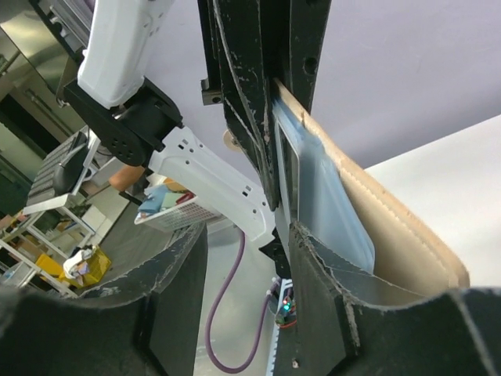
Does the end effector have to travel left to line up with the tan cover @ (417, 262)? (Y/N) N
